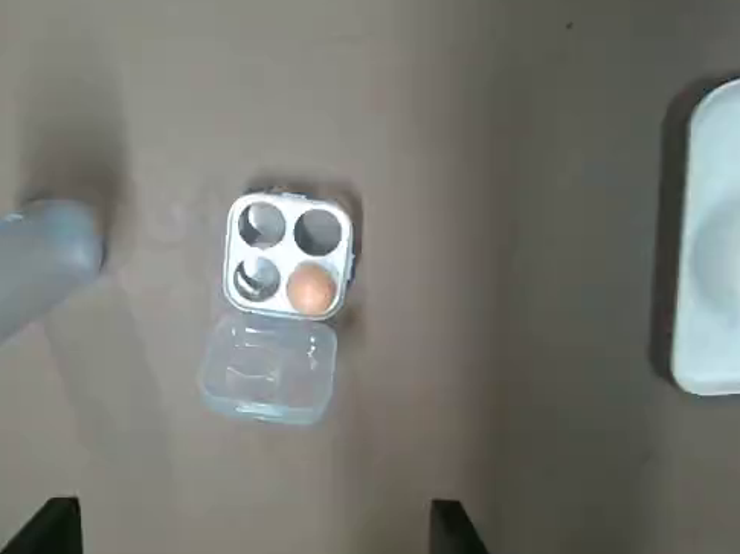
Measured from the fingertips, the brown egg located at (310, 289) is 34 centimeters away.
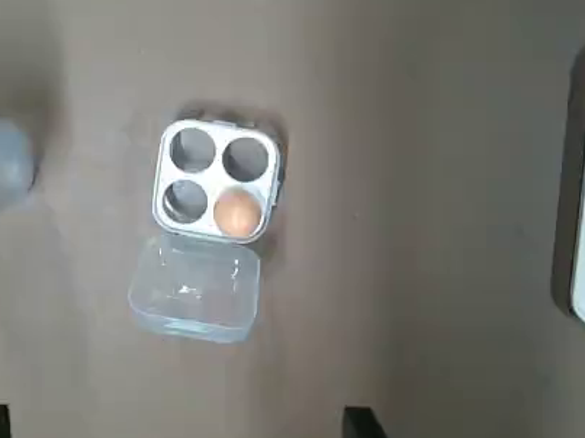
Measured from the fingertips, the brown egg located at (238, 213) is 33 centimeters away.
